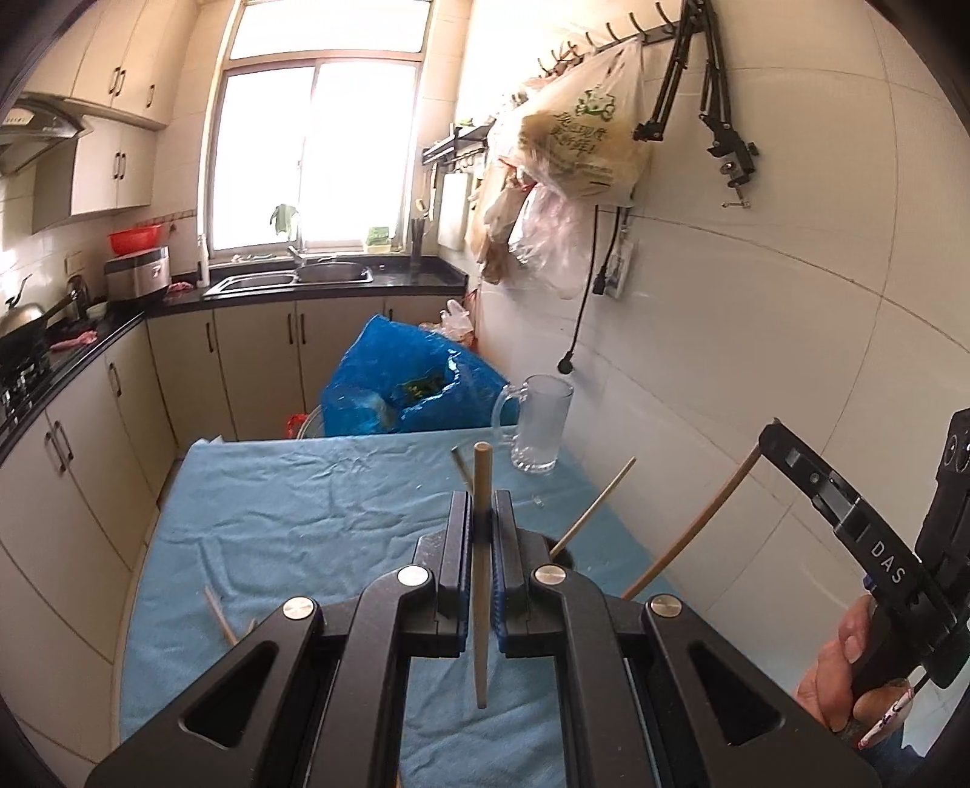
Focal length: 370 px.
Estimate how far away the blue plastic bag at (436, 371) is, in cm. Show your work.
Physical size ≈ 39.1 cm
Endpoints: (332, 377), (493, 368)
Size in the image = √((493 - 332)² + (377 - 368)²) = 161 px
Depth = focal length · physical size / size in the image = 370 · 39.1 / 161 = 89.9 cm
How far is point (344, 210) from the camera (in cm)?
171.4
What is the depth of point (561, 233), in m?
0.721
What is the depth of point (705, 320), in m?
0.485
